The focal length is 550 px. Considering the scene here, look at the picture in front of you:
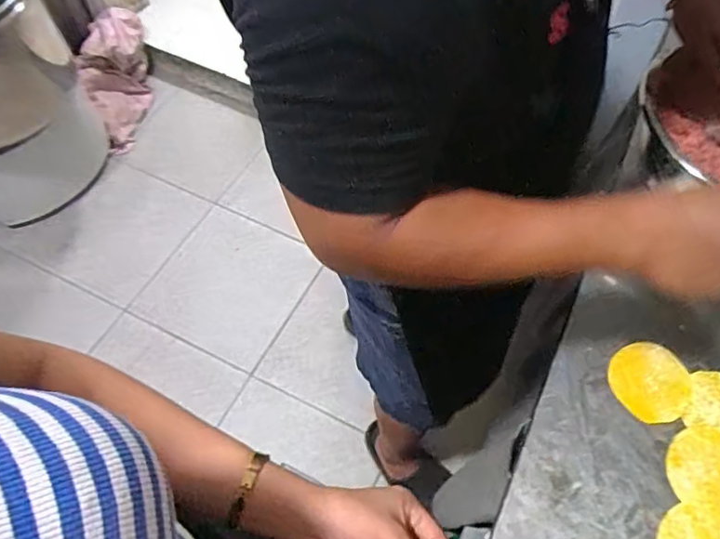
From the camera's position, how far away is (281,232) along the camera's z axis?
5.403ft

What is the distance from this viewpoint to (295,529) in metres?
0.40

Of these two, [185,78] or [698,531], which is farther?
[185,78]

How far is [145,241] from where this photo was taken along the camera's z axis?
164.9 centimetres

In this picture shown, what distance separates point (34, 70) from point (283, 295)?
2.907ft

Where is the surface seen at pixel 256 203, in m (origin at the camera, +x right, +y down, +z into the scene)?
(-0.302, -0.200, 1.676)

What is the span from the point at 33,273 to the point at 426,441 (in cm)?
116.8

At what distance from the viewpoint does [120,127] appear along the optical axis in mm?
1768

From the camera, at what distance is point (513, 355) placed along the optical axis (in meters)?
1.14

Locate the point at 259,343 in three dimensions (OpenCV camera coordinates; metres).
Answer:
(-0.259, 0.191, 1.501)

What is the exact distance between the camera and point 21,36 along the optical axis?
145.4cm

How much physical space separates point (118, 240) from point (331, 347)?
707 millimetres

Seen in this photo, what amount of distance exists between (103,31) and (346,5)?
1856 millimetres

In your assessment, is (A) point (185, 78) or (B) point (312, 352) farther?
(A) point (185, 78)

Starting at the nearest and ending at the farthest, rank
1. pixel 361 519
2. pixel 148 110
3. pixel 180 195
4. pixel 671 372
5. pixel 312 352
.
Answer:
pixel 361 519 → pixel 671 372 → pixel 312 352 → pixel 180 195 → pixel 148 110

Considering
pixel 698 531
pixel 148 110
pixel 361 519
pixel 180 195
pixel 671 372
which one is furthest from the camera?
pixel 148 110

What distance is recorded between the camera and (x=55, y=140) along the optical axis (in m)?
1.61

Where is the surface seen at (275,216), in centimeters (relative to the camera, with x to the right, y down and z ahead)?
(-24.2, -16.0, 165.5)

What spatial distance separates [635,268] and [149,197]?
5.007 feet

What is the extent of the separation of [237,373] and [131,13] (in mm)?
1260

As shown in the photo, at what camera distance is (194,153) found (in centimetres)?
188.8

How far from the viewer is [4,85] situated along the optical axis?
1492 millimetres

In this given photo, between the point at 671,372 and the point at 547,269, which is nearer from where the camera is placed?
the point at 547,269
